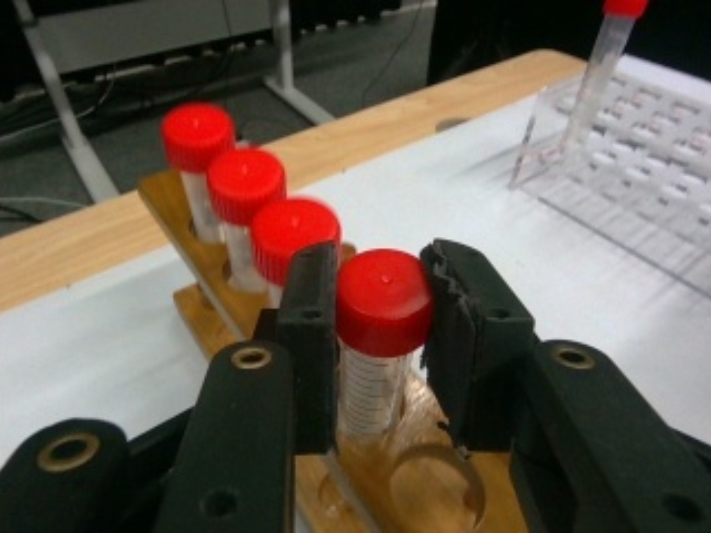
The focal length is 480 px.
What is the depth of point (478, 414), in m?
0.076
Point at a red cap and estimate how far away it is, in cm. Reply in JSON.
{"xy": [198, 138], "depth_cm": 14.0}
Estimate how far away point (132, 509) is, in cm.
6.1
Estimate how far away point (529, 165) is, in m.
0.341
